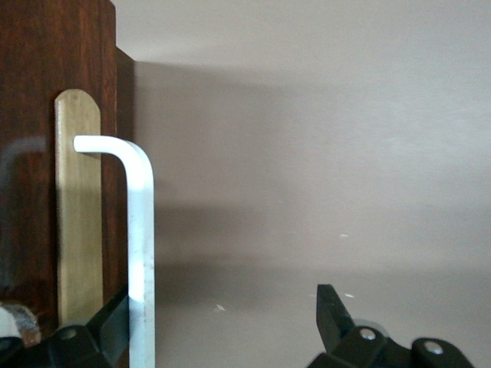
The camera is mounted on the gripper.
**Where's the handle at pixel (140, 245) relative to the claw, left or right?**
Left

**Please tell me how far I should go up or down in the tool frame to center on the handle at pixel (140, 245). A rough figure will do.**
Up 40 millimeters

